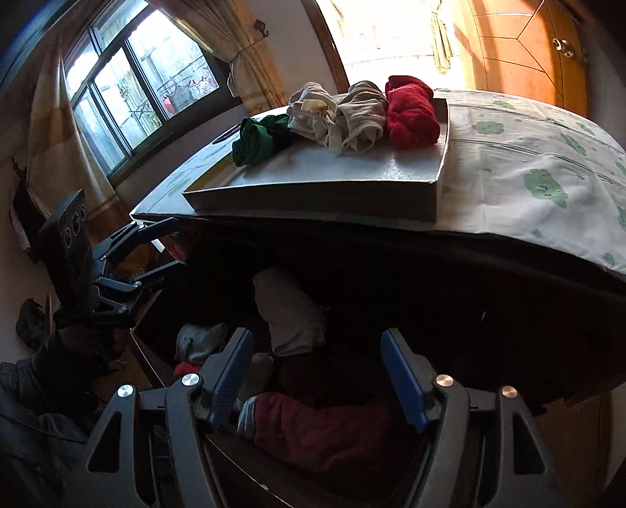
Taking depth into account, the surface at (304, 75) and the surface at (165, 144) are 97.5 centimetres apart.
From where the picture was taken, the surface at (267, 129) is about 28.2 centimetres away.
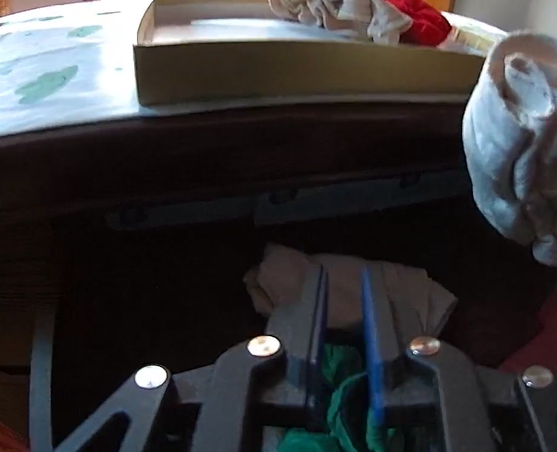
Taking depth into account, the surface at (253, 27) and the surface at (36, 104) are 23.7 centimetres apart.
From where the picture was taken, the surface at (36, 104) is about 19.1 centimetres away.
